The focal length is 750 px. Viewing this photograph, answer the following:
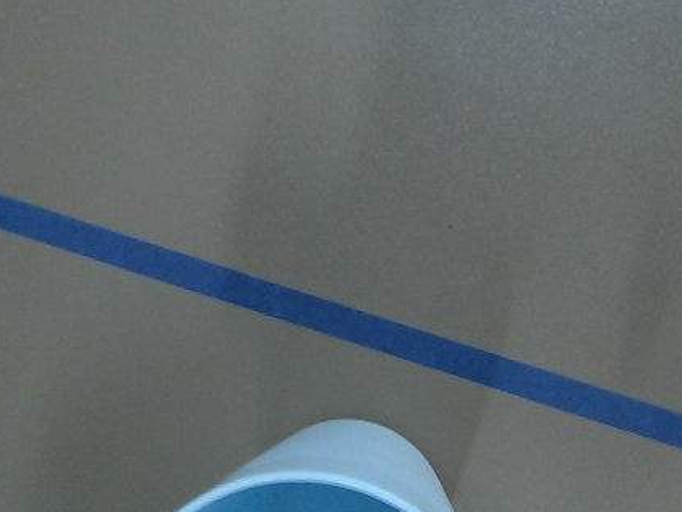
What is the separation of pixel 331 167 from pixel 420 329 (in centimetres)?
5.5

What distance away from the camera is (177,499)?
231mm

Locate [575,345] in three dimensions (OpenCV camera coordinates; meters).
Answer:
(0.069, 0.027, 0.215)

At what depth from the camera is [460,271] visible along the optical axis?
218mm

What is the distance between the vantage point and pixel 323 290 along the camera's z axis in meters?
0.22

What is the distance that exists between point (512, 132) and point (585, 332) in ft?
0.21

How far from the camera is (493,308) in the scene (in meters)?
0.22

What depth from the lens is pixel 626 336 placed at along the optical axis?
213 mm

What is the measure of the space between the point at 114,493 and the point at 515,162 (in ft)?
0.51

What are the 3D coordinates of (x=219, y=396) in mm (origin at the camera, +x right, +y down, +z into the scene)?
(-36, 42, 228)

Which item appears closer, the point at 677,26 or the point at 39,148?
the point at 677,26

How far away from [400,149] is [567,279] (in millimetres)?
62

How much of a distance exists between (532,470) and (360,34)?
0.14 metres

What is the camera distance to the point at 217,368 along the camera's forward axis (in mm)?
228

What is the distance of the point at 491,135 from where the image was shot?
21.6cm

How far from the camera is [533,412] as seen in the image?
21.7 centimetres

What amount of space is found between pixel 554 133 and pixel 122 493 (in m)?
0.17

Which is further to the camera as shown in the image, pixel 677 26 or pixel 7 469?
pixel 7 469

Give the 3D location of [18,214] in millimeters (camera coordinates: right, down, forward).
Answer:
(-96, -12, 233)

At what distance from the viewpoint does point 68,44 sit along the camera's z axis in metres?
0.23
